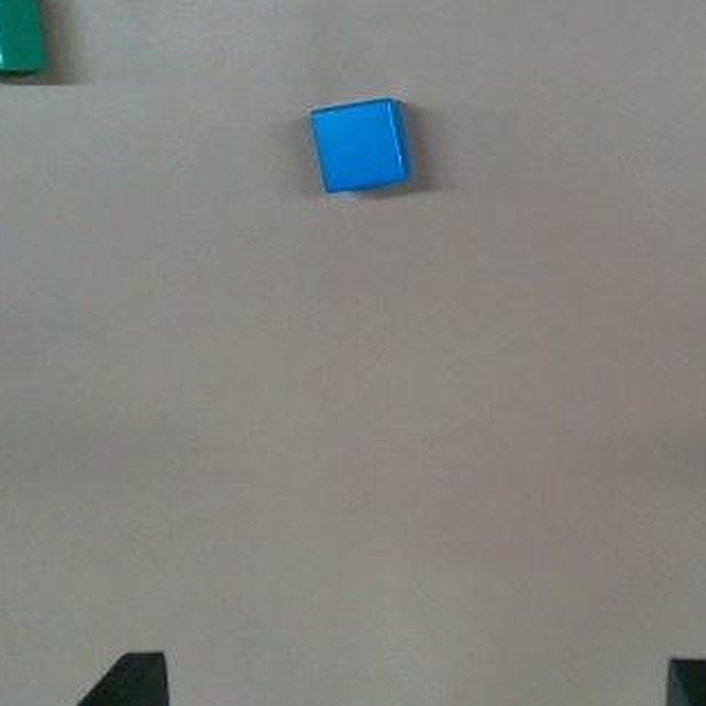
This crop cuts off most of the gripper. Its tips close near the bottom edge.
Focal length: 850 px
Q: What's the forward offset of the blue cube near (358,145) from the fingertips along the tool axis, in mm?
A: It's 372 millimetres.
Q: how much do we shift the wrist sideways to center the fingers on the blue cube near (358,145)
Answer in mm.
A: Roughly 62 millimetres to the left for the blue cube near (358,145).
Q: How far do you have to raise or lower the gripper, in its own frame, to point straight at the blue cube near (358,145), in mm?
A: Estimate: 154 millimetres up.
